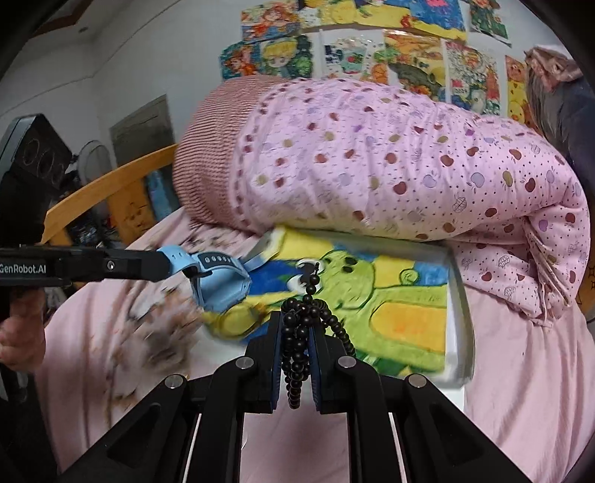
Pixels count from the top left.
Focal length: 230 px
I want to know how far the tray @ 459,298 is from the rolled pink apple-print quilt @ 391,164. (in cm)
Roughly 21.7 cm.
Report the depth value at pixel 350,338. (in cm)
Roughly 27.0 cm.
Say the depth of the tray @ 459,298. (in cm)
Roughly 26.9 cm.
Is the rolled pink apple-print quilt @ 391,164 less than 13 cm away from where the picture was taken? Return a boolean.
False
